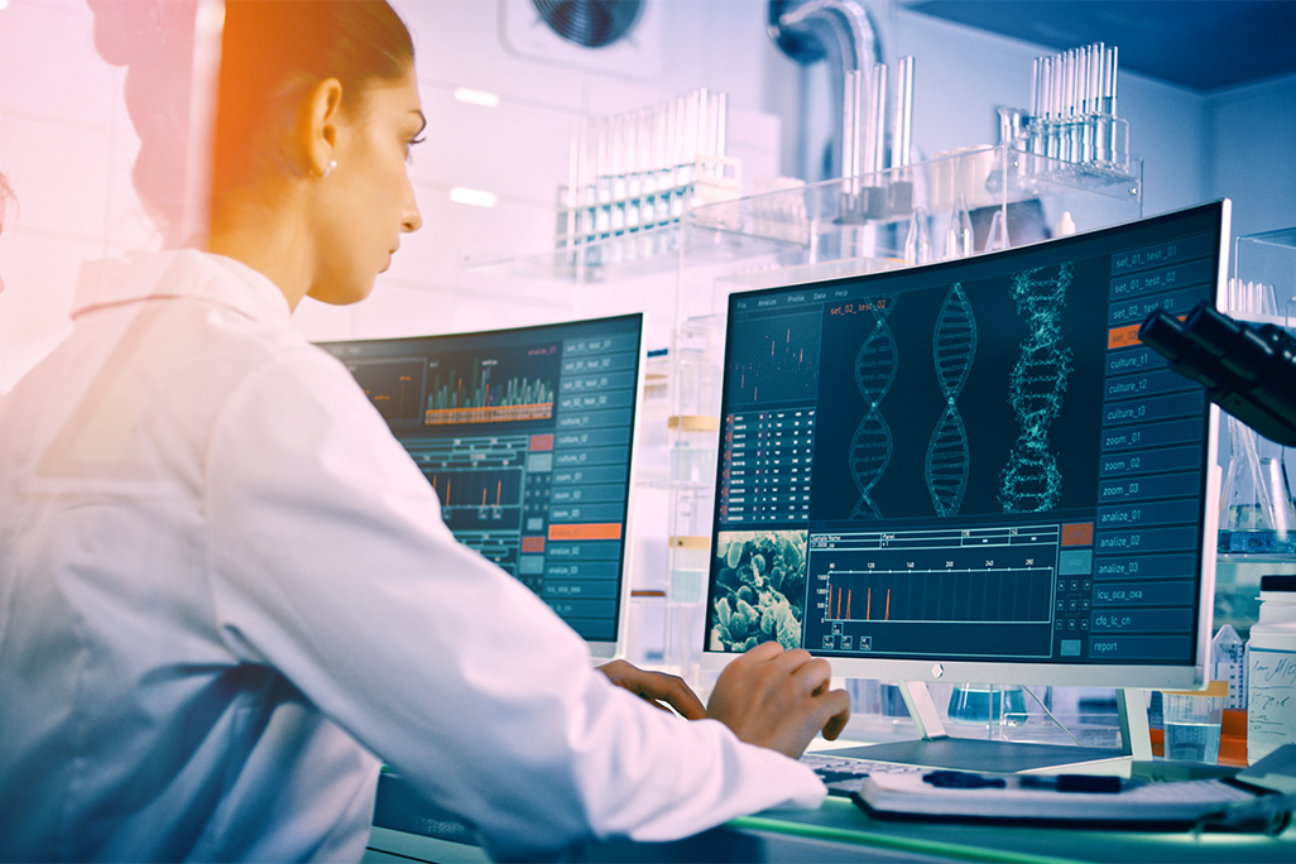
### Longest side of the monitor stand at (1007,752) — how long?
(A) 19 centimeters
(B) 36 centimeters
(B) 36 centimeters

### depth from camera for the monitor stand at (1007,752)
(A) 144 centimeters
(B) 212 centimeters
(B) 212 centimeters

### The computer monitor at (975,465) — how wide is it in reality?
(A) 12 centimeters
(B) 35 centimeters
(C) 59 centimeters
(D) 20 centimeters
(C) 59 centimeters

